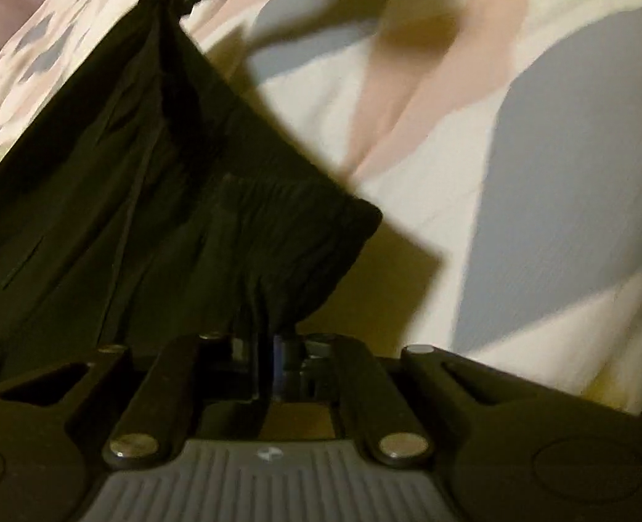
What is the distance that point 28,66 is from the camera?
76.1 centimetres

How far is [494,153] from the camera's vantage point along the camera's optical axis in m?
0.190

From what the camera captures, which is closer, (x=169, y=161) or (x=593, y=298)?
(x=593, y=298)

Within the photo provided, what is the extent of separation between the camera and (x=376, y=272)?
0.205 m

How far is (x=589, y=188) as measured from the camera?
0.158 metres

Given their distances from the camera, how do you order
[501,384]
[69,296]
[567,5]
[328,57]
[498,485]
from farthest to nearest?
[328,57], [69,296], [567,5], [501,384], [498,485]

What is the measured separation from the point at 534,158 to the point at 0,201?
394 mm

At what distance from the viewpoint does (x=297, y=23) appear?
0.331m

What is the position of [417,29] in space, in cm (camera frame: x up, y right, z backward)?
(15.2, 6.8, -27.7)

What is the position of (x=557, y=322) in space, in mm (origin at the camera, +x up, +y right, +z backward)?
(-24, 85, -148)

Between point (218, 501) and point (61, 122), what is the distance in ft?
1.159

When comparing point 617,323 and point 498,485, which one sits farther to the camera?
point 617,323

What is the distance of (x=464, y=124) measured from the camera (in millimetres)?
213

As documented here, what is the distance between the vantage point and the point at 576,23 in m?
0.194

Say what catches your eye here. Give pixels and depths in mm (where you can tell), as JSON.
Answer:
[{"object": "black garment", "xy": [131, 204]}, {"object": "patterned bedspread", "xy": [556, 130], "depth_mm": 176}]

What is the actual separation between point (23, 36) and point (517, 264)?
4.163 ft

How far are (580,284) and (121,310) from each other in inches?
8.80

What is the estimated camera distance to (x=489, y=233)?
17.3 centimetres
